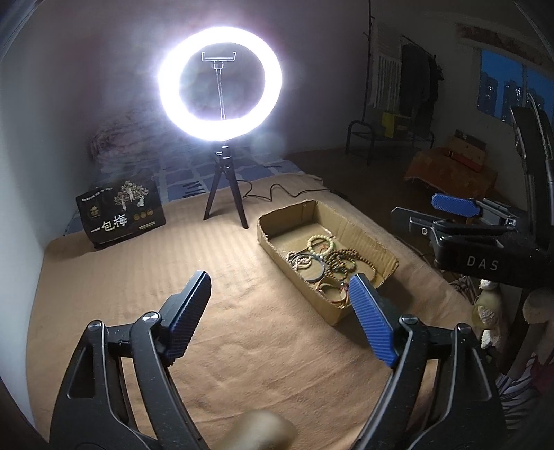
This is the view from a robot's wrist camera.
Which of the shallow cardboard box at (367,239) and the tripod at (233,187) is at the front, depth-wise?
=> The shallow cardboard box is closer.
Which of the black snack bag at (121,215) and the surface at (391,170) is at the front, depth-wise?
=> The black snack bag at (121,215) is closer.
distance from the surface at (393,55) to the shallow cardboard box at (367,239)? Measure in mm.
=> Straight line: 2144 mm.
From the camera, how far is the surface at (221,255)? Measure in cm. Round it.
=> The camera is 44 cm from the surface at (221,255).
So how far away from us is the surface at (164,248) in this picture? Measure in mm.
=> The camera is 448 mm from the surface at (164,248).
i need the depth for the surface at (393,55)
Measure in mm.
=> Roughly 1392 mm.
